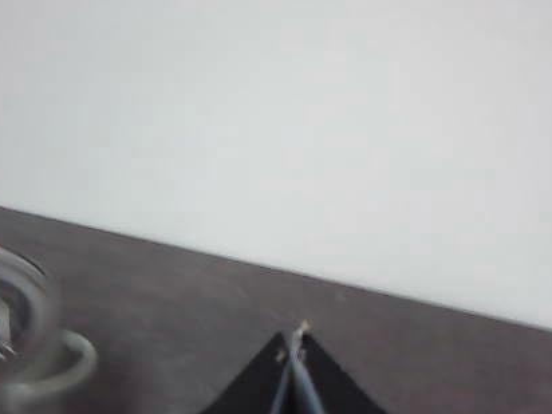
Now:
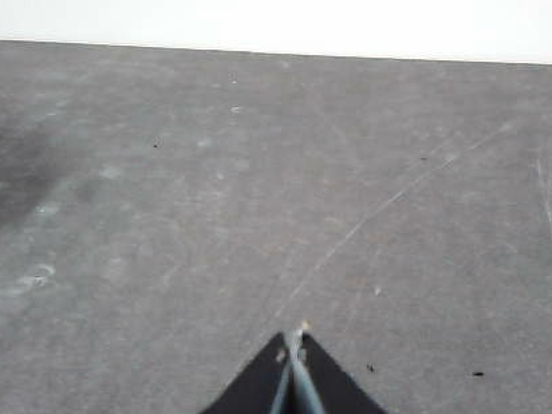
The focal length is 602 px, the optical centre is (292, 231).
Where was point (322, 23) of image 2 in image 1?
[380, 264]
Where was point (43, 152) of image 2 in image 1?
[127, 384]
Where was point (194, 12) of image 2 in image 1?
[273, 237]
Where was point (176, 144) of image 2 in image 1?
hidden
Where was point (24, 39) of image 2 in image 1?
[128, 231]
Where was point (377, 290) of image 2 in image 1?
out of view
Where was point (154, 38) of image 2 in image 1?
[235, 249]
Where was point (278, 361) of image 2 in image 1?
on the gripper
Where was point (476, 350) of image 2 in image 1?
out of view
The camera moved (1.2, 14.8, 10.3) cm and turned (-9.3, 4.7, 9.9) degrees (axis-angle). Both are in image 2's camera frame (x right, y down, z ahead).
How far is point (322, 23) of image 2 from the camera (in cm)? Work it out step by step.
Same point in image 1: (380, 264)
Lens distortion: small
With the camera's turn undone = (380, 264) rotated by (9.3, -4.7, -9.9) degrees = (326, 155)
Shift in y = 155 - 23 = 132 px
Pixels from centre = 155 - 231 = -76 px
Depth = (focal length * move down - pixels from centre * move ahead) / shift = (602 * 14.8 - (-76) * 10.3) / 132 = (8909.6 - (-782.8)) / 132 = 9692.4 / 132 = 73.4 cm
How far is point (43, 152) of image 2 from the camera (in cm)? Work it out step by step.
Same point in image 1: (127, 384)
Lens distortion: small
With the camera's turn undone = (127, 384) rotated by (9.3, -4.7, -9.9) degrees = (99, 316)
Shift in y = 316 - 152 = 164 px
Pixels from centre = 316 - 231 = 85 px
Depth = (focal length * move down - pixels from centre * move ahead) / shift = (602 * 14.8 - 85 * 10.3) / 164 = (8909.6 - 875.5) / 164 = 8034.1 / 164 = 49.0 cm
